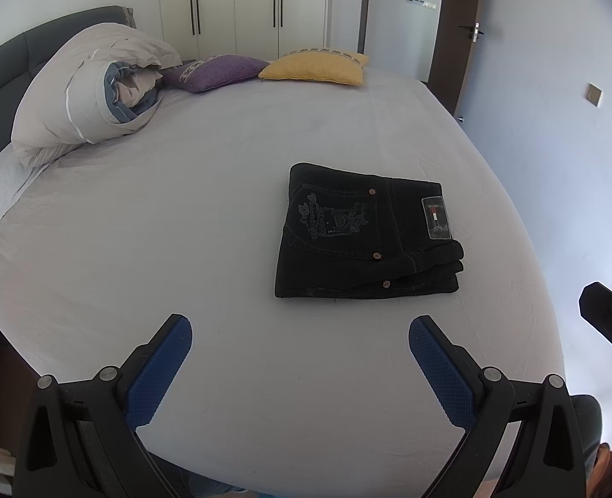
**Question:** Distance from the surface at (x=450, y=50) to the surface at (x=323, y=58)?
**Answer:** 207.2 cm

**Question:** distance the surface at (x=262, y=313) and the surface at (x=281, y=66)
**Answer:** 102.5 cm

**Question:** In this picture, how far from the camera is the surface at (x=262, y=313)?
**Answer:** 30.8 cm

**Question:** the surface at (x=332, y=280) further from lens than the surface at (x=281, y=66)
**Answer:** No

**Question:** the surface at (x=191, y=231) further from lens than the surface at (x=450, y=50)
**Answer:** No

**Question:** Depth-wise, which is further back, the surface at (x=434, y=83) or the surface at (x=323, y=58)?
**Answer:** The surface at (x=434, y=83)

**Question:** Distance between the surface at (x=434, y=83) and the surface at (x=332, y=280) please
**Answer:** 310.8 cm

